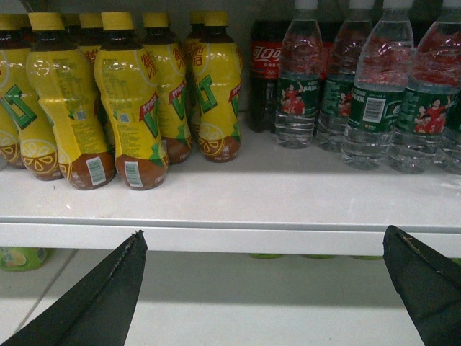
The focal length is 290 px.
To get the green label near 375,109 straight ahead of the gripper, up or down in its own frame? Down
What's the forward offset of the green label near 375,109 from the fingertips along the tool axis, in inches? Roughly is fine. About 12 in
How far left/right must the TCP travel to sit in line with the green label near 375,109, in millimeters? Right by 174 mm
